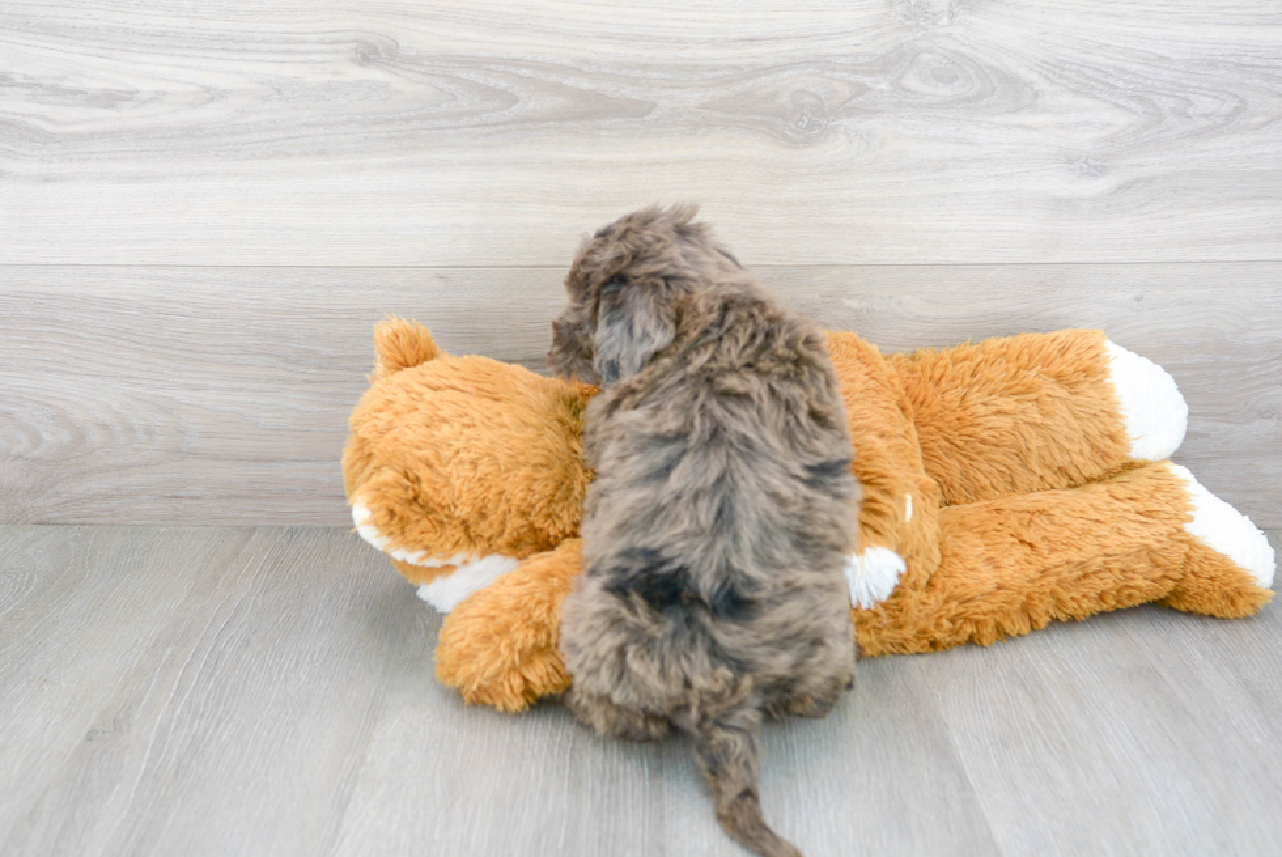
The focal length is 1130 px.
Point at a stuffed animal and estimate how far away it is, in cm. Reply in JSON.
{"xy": [932, 470], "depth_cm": 68.1}
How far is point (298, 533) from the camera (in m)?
0.778
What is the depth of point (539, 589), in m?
0.580
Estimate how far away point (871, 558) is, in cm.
59.5
